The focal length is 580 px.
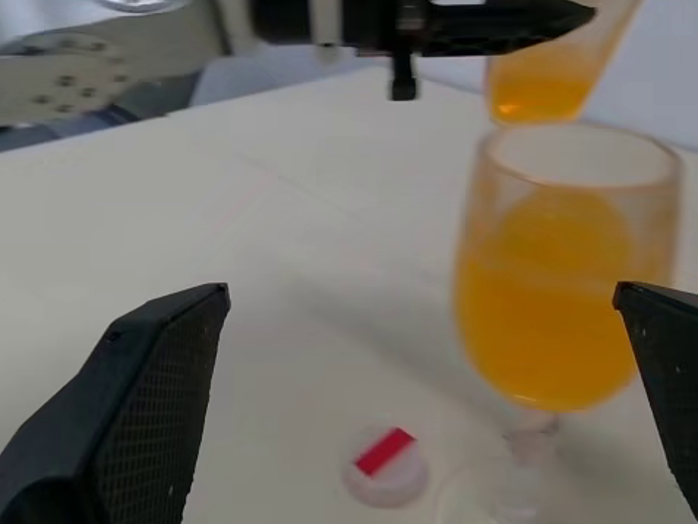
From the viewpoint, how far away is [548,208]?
15.8 cm

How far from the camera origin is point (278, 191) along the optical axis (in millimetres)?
530

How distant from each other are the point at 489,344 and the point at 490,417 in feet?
0.420

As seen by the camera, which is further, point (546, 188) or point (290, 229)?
point (290, 229)

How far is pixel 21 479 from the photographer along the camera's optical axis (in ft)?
0.188

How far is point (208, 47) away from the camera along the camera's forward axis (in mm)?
225

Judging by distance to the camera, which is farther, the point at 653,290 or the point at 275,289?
the point at 275,289

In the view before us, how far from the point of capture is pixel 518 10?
211 millimetres

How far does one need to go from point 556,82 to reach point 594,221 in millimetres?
127

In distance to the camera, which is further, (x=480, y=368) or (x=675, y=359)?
(x=480, y=368)

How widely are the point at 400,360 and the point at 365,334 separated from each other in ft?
0.105

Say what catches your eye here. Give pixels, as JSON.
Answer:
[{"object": "little orange drink", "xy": [546, 78]}]

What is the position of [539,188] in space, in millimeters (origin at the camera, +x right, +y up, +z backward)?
(53, 21, -158)

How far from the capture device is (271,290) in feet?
1.303

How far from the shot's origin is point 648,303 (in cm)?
9.2

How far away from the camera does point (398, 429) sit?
0.276m

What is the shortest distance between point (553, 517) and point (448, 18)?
211 millimetres

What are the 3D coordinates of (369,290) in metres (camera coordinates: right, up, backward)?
(0.014, -0.019, -0.395)
